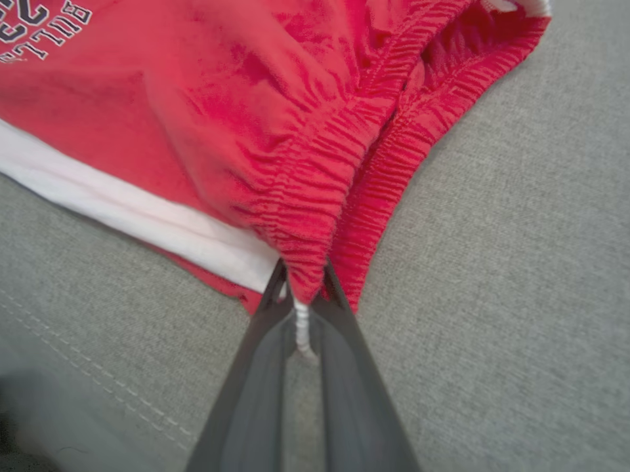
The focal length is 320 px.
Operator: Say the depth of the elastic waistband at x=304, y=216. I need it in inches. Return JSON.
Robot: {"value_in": 3.5}
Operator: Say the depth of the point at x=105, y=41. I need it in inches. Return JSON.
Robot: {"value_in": 6.0}
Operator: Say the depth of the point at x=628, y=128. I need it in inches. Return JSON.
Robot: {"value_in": 5.4}
